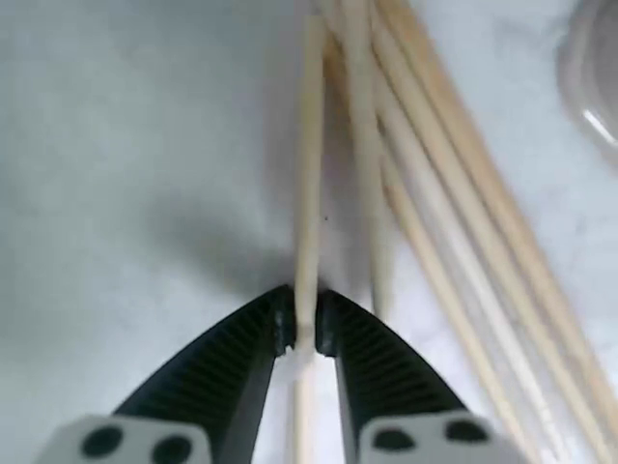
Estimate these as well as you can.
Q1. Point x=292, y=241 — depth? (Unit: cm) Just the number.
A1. 13.0

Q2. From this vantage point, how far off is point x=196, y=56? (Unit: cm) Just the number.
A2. 11.1

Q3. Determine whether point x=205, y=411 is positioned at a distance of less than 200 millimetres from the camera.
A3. yes

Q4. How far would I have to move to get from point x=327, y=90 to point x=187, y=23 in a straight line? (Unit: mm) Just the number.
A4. 38

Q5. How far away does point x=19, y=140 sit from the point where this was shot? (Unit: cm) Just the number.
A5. 11.8

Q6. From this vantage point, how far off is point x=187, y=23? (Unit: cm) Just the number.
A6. 10.8

